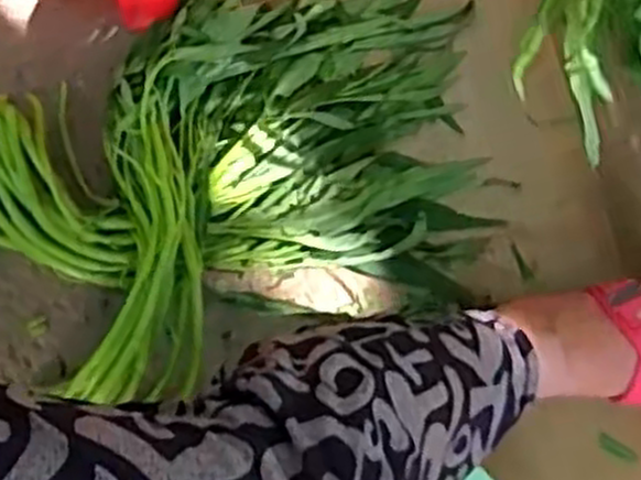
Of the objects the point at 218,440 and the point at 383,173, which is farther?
the point at 383,173

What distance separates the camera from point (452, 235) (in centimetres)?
77.3

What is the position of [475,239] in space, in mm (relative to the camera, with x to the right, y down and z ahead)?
(134, -2, 776)

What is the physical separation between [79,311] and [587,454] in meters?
0.433

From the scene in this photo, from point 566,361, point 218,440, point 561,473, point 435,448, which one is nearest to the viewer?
point 218,440

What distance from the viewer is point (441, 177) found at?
0.780 m

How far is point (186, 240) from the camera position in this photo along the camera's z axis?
0.679 meters

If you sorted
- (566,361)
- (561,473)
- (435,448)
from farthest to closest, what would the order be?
(561,473) > (566,361) > (435,448)

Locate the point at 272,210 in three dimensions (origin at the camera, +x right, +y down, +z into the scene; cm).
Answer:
(-4.1, -2.5, 72.3)

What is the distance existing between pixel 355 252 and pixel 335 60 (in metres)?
0.184

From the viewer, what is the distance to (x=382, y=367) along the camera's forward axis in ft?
1.523

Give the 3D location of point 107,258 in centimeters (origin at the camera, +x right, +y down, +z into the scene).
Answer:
(-17.2, 1.4, 68.9)

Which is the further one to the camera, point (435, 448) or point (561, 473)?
point (561, 473)

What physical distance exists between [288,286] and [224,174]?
0.110m

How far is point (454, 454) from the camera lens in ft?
1.719

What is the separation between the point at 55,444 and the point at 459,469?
283mm

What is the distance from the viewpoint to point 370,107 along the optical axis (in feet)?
2.558

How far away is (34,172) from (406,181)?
0.322 meters

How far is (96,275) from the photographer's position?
70.3cm

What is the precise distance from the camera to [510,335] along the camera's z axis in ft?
1.979

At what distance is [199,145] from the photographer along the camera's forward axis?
2.423 feet

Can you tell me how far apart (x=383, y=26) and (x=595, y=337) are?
1.110 ft

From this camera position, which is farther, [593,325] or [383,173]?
[383,173]
